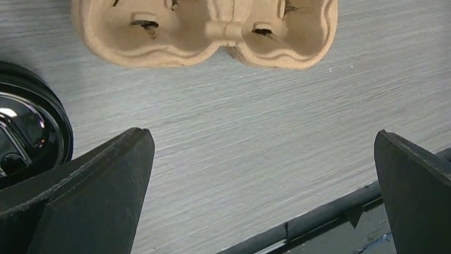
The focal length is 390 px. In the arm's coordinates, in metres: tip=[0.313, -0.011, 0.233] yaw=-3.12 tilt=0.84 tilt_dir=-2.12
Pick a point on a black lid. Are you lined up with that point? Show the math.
Black lid: pixel (12, 124)
Where the gripper would land if lowered vertically: (132, 66)
Error right in the image ≈ -0.088 m
Error up in the image ≈ -0.022 m
Image right, in the arm's axes = (cos(yaw), sin(yaw)) = (cos(-3.12), sin(-3.12)) = (-1.000, -0.022)
Image up, in the arm's axes = (-sin(yaw), cos(yaw)) = (0.022, -1.000)
Move = error right * image right + error up * image up = -0.088 * (-1.000, -0.022) + (-0.022) * (0.022, -1.000) = (0.088, 0.024) m
Goal = tip + move = (0.313, -0.011) + (0.088, 0.024) = (0.401, 0.013) m
Length of the move = sqrt(0.088^2 + 0.024^2) = 0.091 m
Lined up (within 0.02 m)? 0.091 >= 0.02, so no
